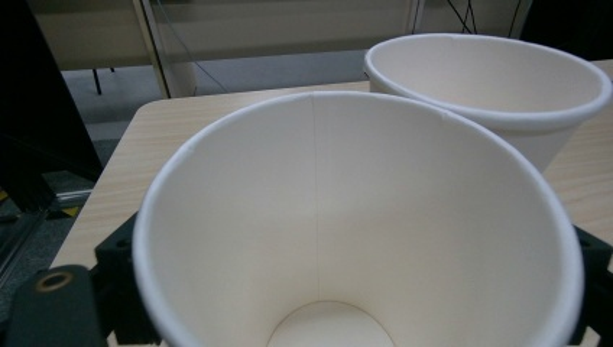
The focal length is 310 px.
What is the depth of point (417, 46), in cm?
15.5
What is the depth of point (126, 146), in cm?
28.2
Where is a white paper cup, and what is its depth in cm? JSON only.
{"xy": [512, 83], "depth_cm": 14.8}
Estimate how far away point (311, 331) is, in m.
0.15
